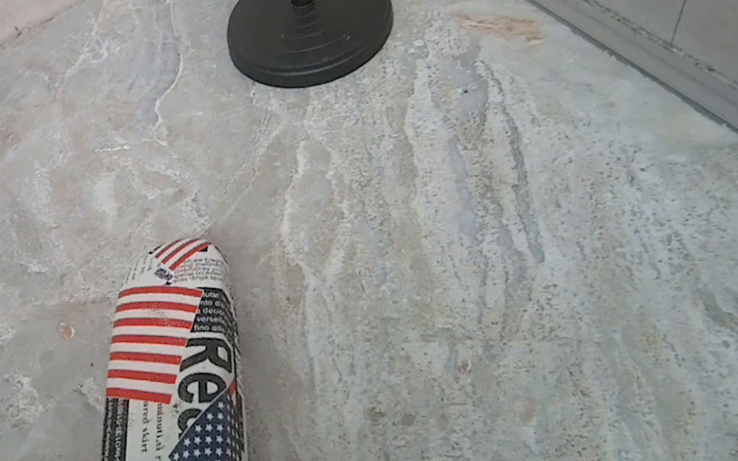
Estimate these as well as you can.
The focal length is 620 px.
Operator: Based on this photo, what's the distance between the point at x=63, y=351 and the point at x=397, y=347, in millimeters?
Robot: 174 mm.
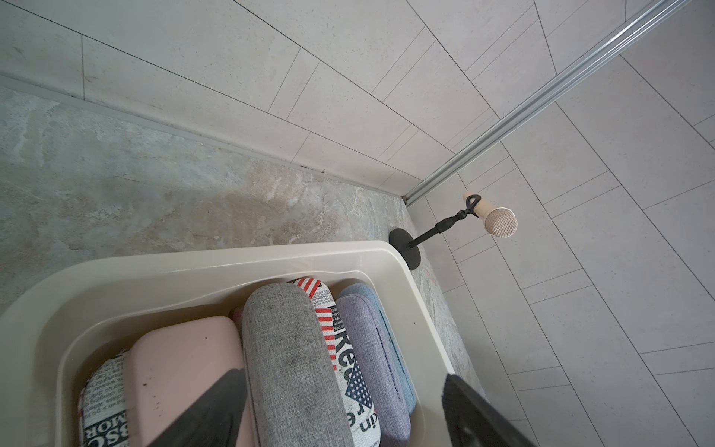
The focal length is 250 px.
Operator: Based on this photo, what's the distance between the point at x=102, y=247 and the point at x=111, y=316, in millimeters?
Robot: 175 mm.
